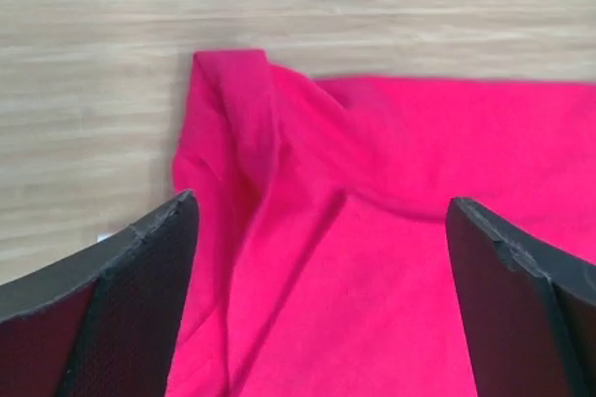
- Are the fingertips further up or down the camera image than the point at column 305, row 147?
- down
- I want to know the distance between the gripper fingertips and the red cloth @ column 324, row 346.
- 8.2 inches
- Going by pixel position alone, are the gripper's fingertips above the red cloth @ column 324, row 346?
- yes
